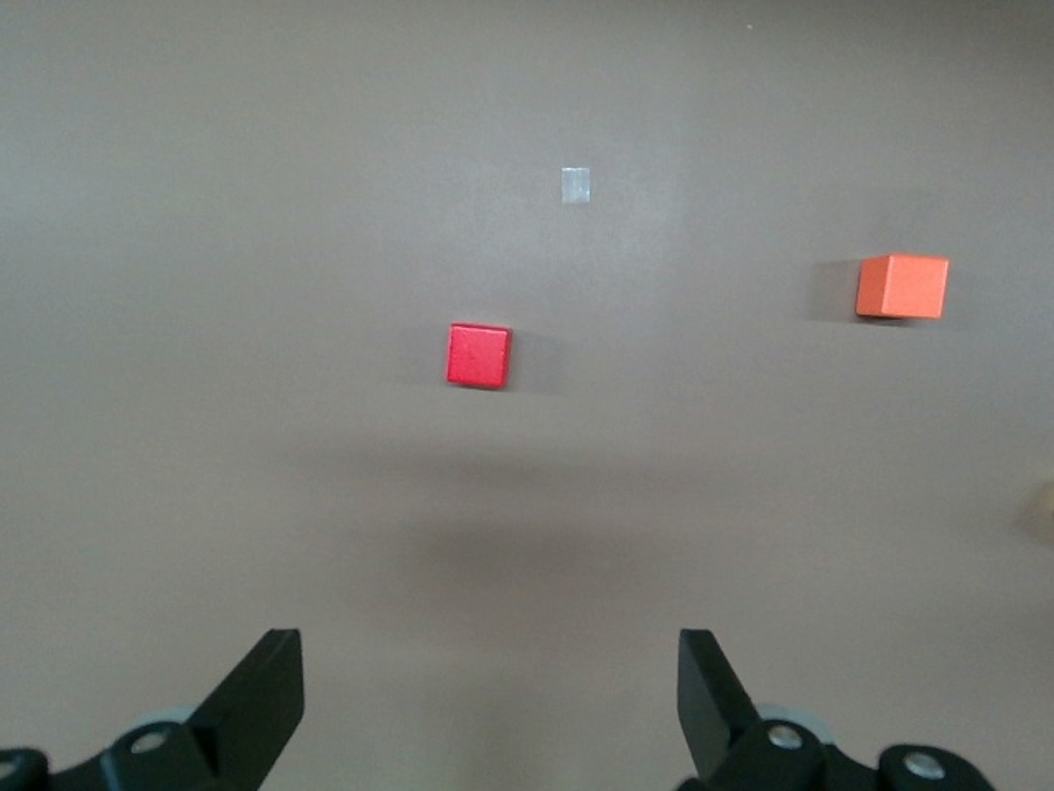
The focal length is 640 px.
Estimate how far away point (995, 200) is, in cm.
55.1
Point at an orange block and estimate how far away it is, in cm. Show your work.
Location: (901, 284)
Edge pixels: (901, 317), (903, 255)
Span in pixels = sqrt((903 - 901)^2 + (317 - 255)^2) = 62 px
Physical span: about 5.1 cm
Distance from the camera = focal length * physical span / span in pixels = 640 * 5.1 / 62 = 52.6 cm
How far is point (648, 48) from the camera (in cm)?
54.0
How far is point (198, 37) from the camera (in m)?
0.547
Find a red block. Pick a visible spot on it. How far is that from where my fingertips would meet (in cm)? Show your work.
Where the fingertips would meet: at (492, 644), depth: about 16.4 cm
Red block: at (478, 355), depth: about 53.5 cm
Ahead = object depth - fingertip depth = 53.5 - 16.4 = 37.1 cm
Right of the fingertips: about -3.5 cm
Down from the fingertips: about -10.2 cm
Total distance = sqrt(ahead^2 + right^2 + down^2) = sqrt(37.1^2 + (-3.5)^2 + (-10.2)^2) = 38.6 cm
